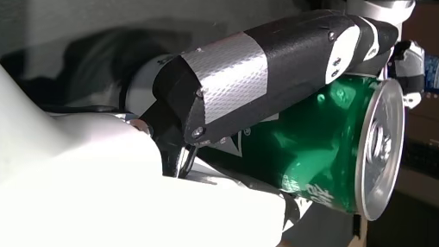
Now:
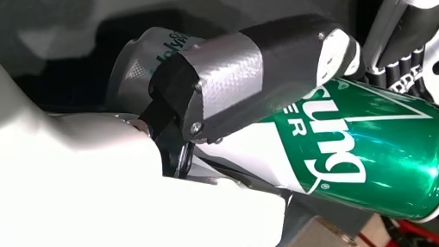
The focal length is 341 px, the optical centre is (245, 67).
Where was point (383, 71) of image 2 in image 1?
hidden
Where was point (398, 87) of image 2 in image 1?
hidden
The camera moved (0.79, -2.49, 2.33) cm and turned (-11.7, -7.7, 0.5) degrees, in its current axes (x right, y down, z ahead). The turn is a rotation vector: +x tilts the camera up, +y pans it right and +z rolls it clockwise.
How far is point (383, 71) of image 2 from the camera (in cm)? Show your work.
Same point in image 1: hidden, so can't triangulate
Estimated depth ≈ 31.4 cm
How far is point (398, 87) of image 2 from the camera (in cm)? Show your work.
Same point in image 1: hidden, so can't triangulate
Estimated depth ≈ 33.3 cm
